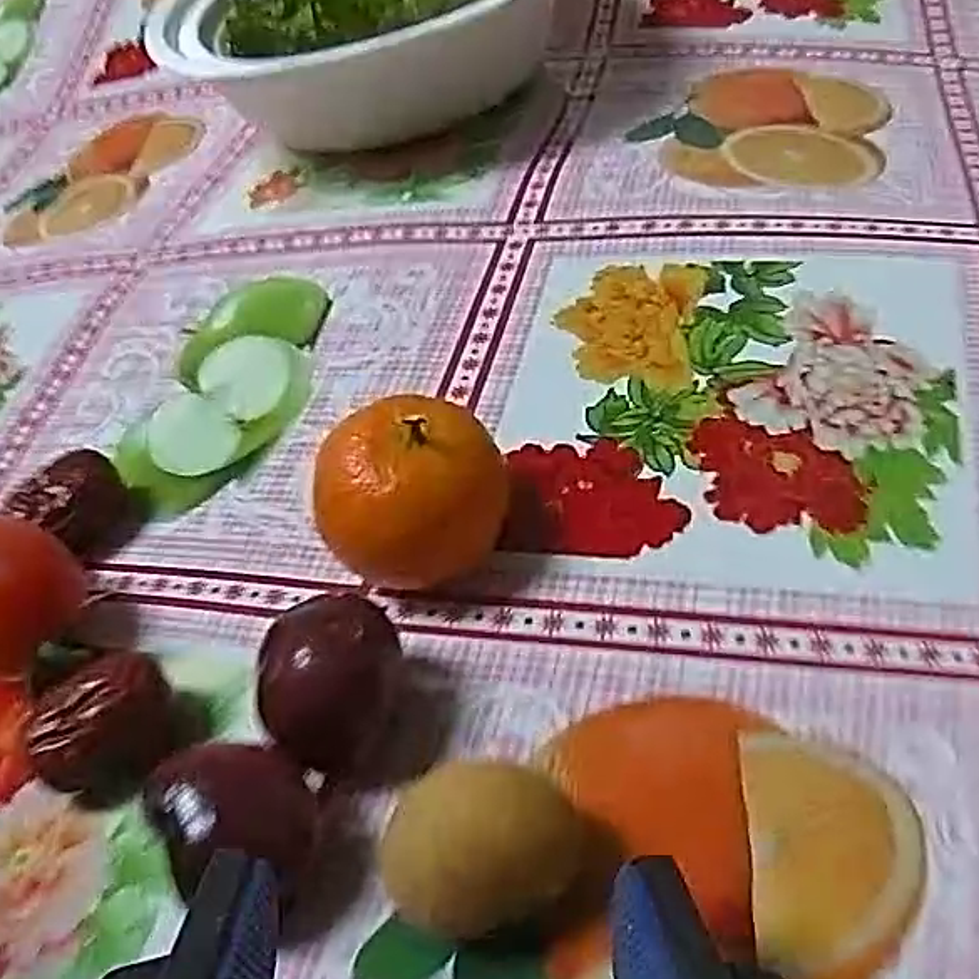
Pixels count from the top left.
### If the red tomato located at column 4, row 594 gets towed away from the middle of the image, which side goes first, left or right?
left

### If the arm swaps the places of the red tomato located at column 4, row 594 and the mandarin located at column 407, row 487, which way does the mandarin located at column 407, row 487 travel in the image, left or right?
left

